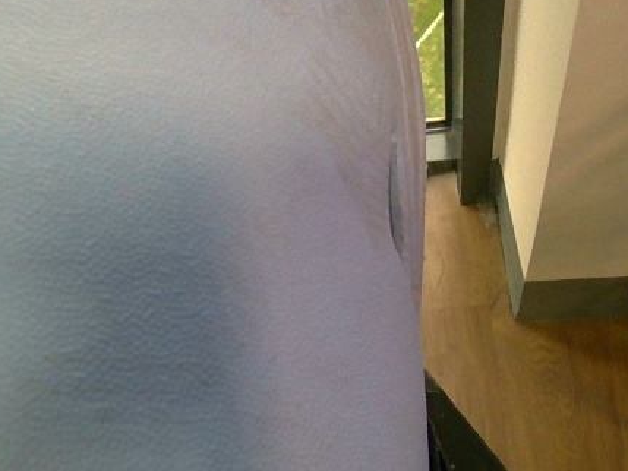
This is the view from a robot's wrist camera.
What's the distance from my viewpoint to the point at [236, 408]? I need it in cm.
Close to 6.0 centimetres.
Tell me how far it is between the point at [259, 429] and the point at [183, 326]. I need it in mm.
Around 15 millimetres, point to point.
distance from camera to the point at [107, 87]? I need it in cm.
I'd estimate 6.0 centimetres.
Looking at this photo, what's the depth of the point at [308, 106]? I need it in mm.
I'd estimate 65 millimetres.
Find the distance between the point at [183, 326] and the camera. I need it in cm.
That's 6.6 centimetres.
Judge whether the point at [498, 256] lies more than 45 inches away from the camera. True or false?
false
